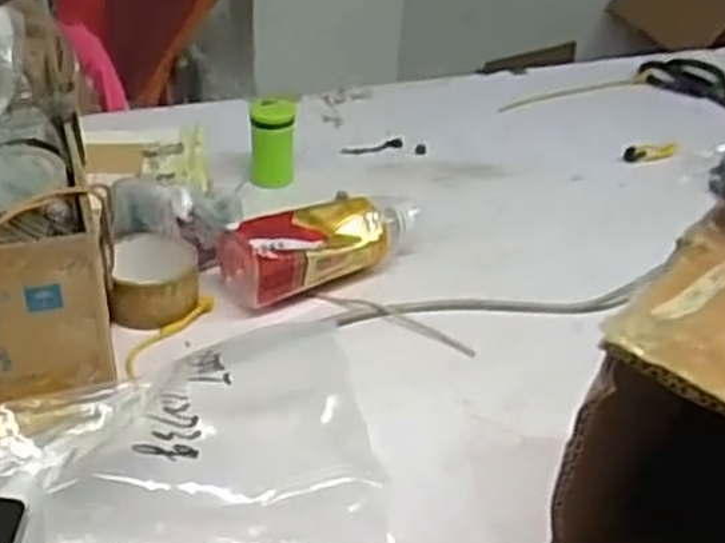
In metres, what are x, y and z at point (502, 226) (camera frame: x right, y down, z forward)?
(0.140, -0.043, 0.980)

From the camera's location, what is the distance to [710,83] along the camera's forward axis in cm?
126.9

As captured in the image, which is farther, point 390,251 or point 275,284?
point 390,251

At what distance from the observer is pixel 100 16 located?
2010mm

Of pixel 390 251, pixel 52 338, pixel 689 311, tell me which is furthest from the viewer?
pixel 390 251

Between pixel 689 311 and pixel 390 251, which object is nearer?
pixel 689 311

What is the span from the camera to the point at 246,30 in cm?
240.5

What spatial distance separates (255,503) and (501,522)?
0.715ft

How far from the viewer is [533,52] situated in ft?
9.38

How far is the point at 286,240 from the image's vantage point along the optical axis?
781 mm

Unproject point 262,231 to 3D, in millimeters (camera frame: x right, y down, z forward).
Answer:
(-90, -34, 798)

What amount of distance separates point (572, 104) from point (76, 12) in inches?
49.63

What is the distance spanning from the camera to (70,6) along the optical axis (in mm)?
1993

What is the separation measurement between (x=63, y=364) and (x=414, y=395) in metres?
0.28

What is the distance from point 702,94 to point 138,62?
1282mm

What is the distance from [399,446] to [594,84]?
0.72 metres

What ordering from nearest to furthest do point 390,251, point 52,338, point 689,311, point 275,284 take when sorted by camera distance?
point 689,311 → point 52,338 → point 275,284 → point 390,251

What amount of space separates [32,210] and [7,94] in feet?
0.53

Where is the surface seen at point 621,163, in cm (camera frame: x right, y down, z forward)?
(26.4, -10.7, 102.3)

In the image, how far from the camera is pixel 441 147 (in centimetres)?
108.6

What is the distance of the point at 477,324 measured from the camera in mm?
782

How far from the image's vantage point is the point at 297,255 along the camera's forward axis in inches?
30.51
